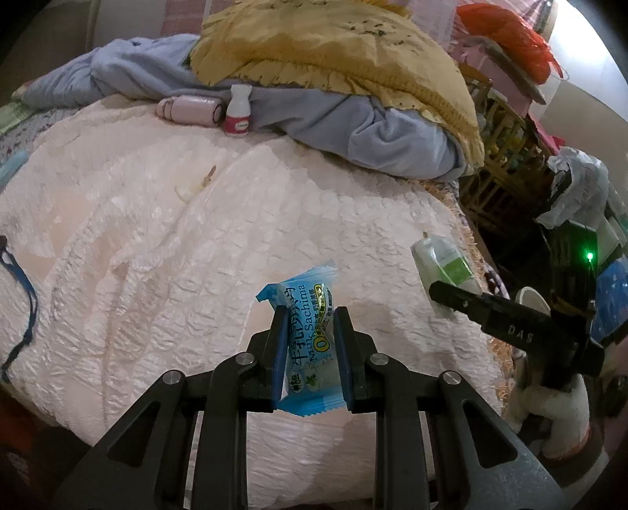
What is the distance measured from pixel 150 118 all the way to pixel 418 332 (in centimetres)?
64.3

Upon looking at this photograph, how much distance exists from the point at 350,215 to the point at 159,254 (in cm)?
26.1

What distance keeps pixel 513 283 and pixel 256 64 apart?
1675 mm

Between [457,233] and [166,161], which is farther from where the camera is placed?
[457,233]

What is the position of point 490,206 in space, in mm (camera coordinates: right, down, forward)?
(994, -274, 1047)

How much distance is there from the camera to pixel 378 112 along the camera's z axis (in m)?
0.363

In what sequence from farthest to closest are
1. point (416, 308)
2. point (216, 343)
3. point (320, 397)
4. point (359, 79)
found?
point (359, 79) > point (416, 308) > point (216, 343) > point (320, 397)

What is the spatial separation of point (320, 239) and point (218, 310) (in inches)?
6.14

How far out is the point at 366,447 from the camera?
151mm

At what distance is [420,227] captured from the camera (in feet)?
1.216

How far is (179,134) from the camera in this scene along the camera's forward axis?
37.6cm

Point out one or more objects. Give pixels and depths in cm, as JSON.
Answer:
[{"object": "pink bedspread", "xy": [157, 235], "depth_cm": 23.9}, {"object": "blue snack wrapper", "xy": [310, 337], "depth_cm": 11.1}]

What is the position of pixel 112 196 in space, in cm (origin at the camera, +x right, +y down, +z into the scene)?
(-27.1, -8.1, 24.1)

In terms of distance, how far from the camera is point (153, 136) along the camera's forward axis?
1.153 feet

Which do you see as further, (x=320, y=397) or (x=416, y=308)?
(x=416, y=308)

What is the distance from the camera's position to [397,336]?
0.231 m

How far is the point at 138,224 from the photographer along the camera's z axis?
0.236 meters

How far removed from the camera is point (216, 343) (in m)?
0.185
